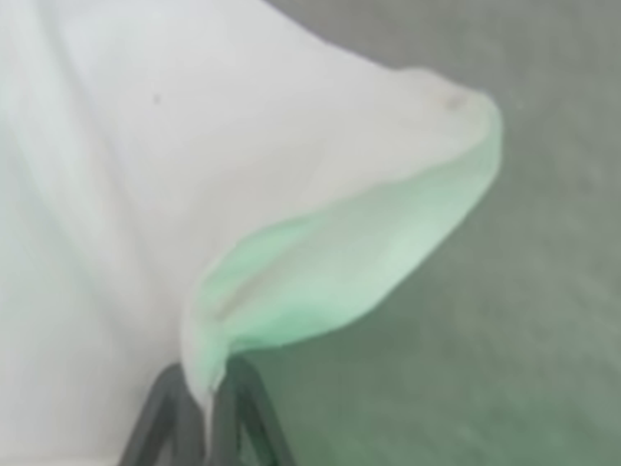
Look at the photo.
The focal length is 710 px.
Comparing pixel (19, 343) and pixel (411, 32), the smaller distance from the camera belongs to pixel (19, 343).
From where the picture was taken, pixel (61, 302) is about 0.113 m away.
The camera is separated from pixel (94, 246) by 0.115 m.
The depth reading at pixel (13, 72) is 0.124 m.
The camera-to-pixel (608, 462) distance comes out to 0.130 m.
